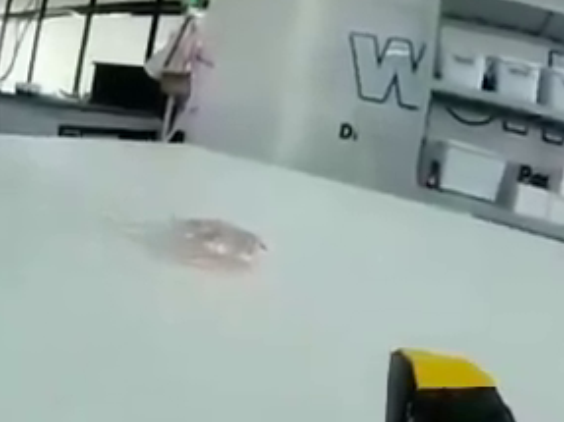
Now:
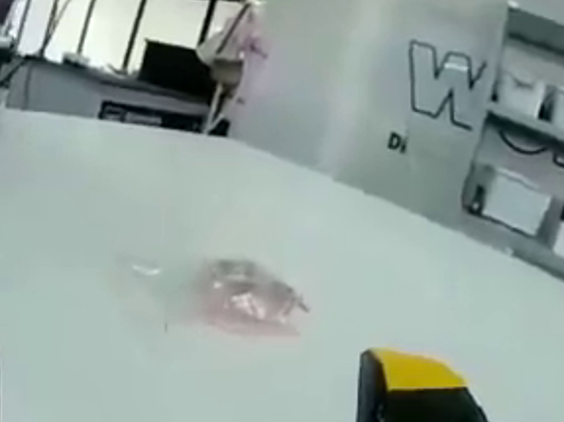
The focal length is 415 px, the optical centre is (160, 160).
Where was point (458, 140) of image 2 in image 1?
[407, 121]
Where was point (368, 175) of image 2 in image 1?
[324, 165]
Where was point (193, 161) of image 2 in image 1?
[156, 166]
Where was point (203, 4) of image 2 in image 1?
[146, 22]
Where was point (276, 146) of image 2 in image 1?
[231, 150]
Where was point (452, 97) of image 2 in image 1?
[397, 81]
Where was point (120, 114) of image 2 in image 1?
[78, 135]
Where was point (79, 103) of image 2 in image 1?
[38, 128]
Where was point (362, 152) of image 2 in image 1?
[315, 144]
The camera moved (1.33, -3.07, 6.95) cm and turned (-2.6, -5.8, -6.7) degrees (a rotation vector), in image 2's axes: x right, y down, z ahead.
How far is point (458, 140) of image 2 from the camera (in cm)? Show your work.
In image 1: (407, 121)
Lens distortion: too large to triangulate
Depth: about 210.7 cm
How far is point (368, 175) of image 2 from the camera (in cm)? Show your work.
In image 1: (324, 165)
Lens distortion: too large to triangulate
Depth: about 247.9 cm
